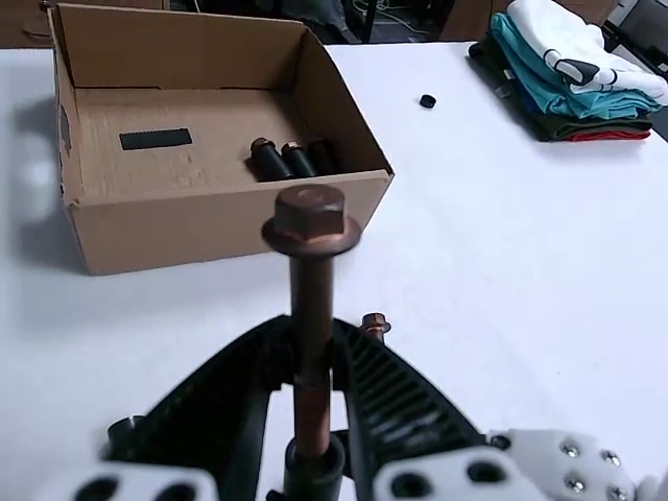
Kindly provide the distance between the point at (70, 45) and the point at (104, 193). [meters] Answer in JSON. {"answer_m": 0.117}
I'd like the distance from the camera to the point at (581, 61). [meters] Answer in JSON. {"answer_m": 0.475}
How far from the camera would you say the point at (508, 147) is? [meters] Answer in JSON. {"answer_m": 0.470}
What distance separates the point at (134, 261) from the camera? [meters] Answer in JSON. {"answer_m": 0.279}
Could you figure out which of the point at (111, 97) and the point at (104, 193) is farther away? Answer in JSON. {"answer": "point at (111, 97)"}
